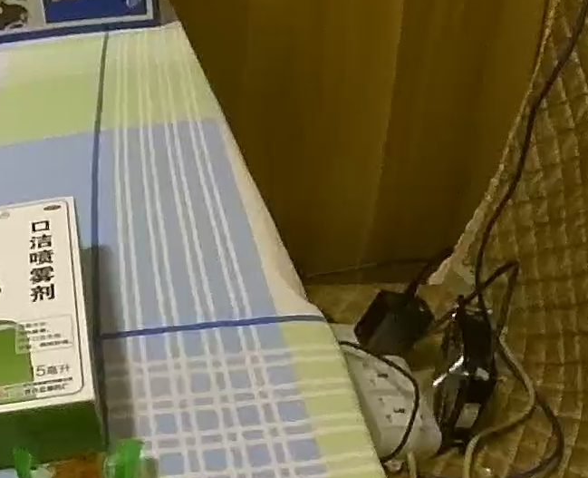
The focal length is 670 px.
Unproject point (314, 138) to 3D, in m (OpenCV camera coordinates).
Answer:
(0.027, -0.116, 0.784)

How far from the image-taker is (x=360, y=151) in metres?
0.814

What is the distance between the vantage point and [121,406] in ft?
0.764

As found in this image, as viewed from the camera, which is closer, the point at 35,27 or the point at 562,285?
the point at 35,27

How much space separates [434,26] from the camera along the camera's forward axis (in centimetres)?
74.7

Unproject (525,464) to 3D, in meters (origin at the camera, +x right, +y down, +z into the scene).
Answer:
(0.240, 0.209, 0.622)

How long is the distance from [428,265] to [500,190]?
210 millimetres

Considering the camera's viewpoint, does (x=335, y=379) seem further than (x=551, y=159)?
No

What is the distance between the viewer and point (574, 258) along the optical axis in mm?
662

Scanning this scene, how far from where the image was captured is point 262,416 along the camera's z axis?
0.776 ft

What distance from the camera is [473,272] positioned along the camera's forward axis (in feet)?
2.544

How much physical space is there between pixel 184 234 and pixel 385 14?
49.8 centimetres

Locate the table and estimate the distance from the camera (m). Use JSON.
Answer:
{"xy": [202, 387], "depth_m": 0.244}

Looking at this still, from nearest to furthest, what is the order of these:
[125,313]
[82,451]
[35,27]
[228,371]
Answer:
[82,451]
[228,371]
[125,313]
[35,27]

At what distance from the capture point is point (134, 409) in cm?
23.2

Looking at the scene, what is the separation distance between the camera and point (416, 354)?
2.203 feet

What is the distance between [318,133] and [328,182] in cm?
7.1

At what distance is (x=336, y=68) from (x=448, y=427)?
0.393 meters
